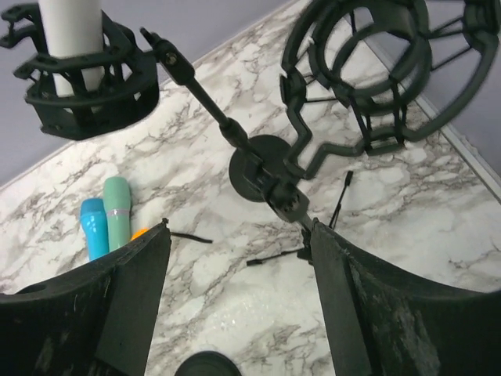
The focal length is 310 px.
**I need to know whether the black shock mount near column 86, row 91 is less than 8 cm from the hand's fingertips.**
No.

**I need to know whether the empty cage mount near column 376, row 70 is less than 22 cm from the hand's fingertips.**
No.

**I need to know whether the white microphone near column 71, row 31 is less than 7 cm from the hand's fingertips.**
No.

